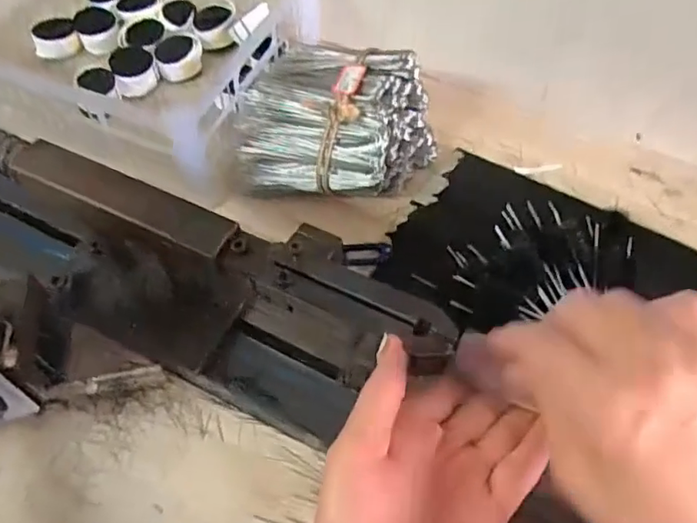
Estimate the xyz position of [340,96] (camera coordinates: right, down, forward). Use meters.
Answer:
(-0.008, -0.151, 0.516)

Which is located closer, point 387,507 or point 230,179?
point 387,507

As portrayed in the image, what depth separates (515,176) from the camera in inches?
21.68

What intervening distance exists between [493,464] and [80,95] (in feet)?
1.79

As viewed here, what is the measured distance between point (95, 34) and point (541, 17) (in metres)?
0.50

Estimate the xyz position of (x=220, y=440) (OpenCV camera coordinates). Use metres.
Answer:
(-0.098, 0.136, 0.430)

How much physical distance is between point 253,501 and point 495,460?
0.653ft

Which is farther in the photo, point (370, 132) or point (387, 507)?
point (370, 132)

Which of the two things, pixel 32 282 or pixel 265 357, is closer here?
pixel 32 282

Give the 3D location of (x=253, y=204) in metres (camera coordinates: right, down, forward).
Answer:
(-0.093, -0.056, 0.554)

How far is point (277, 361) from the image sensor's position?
1.346 ft

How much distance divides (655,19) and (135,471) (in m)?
0.61

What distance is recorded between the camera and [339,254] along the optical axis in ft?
1.10

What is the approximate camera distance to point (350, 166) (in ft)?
1.68

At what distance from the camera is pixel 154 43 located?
2.053ft

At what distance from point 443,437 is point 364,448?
54mm

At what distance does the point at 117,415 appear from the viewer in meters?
0.44

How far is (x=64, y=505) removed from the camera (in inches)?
15.67

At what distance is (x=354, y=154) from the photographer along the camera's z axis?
0.51 meters

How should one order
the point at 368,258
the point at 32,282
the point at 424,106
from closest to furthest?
the point at 32,282 < the point at 368,258 < the point at 424,106

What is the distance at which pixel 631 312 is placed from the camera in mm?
241

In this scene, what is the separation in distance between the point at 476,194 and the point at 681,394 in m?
0.35

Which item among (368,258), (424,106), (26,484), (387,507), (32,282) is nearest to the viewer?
(387,507)
